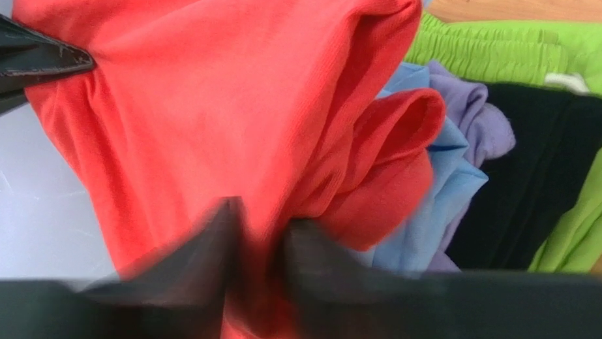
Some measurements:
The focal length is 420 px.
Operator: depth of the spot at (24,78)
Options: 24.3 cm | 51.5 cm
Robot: 24.3 cm
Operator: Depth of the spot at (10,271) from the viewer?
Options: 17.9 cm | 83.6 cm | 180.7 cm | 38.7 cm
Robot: 38.7 cm
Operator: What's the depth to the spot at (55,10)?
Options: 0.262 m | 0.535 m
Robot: 0.262 m
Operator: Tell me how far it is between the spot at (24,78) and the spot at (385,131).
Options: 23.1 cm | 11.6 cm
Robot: 23.1 cm
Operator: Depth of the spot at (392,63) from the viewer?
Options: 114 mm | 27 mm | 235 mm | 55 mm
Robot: 114 mm
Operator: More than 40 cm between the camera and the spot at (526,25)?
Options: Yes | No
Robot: No
